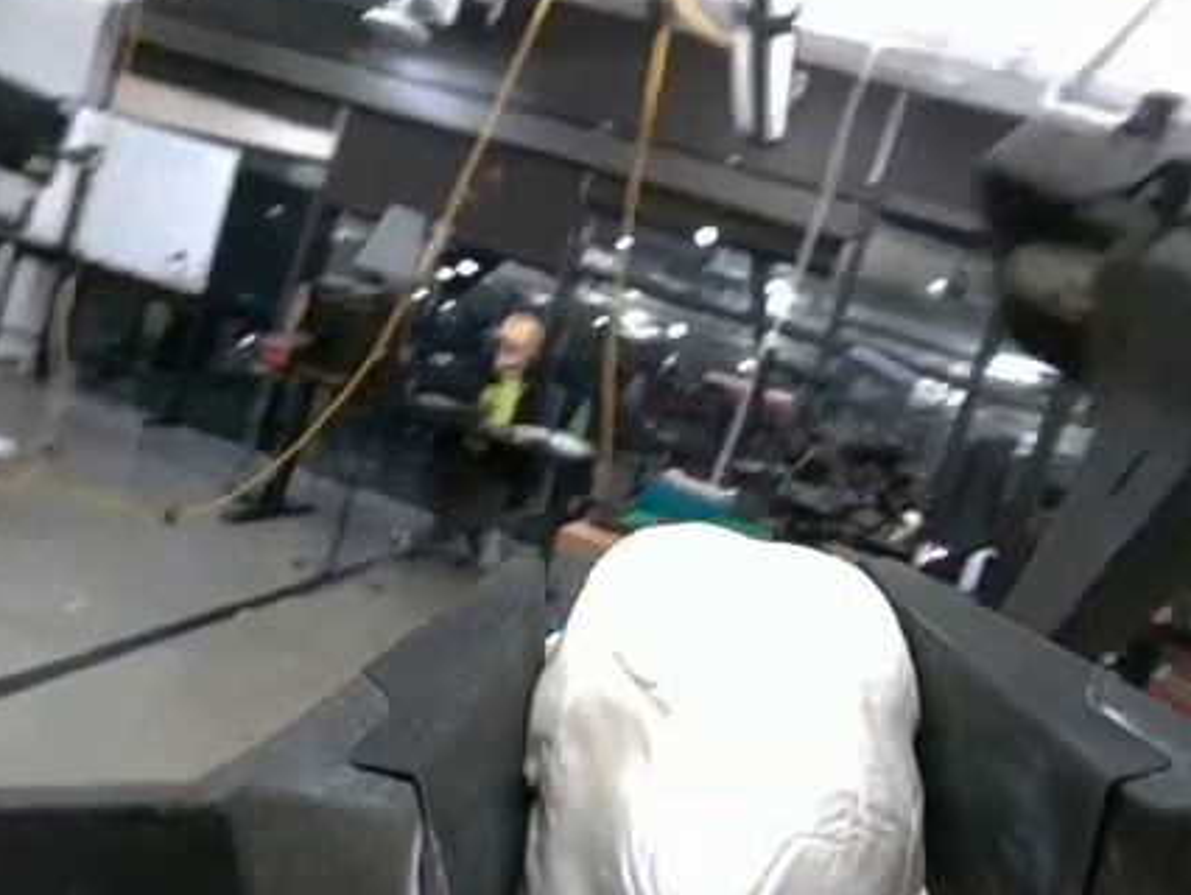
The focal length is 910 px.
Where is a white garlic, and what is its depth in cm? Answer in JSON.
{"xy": [731, 748], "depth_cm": 7.3}
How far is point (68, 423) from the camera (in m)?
4.478
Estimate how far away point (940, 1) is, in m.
3.811
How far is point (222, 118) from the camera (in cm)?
440.8
